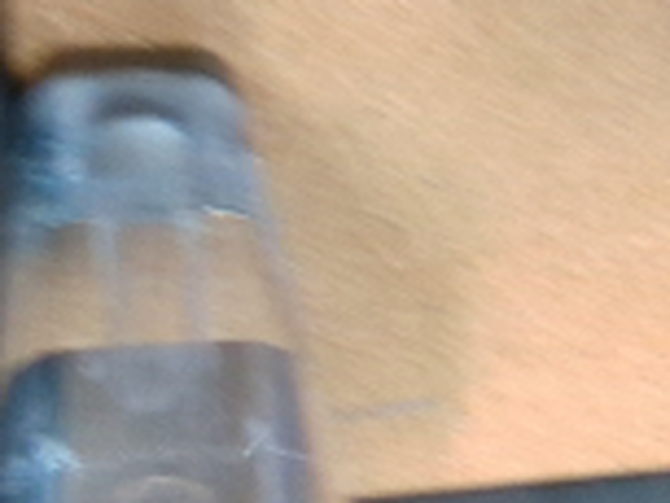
* **the surface at (330,216) camera depth (mm):** 535
* **the surface at (194,142) camera depth (mm):** 451
* **the surface at (422,430) camera depth (mm):** 591
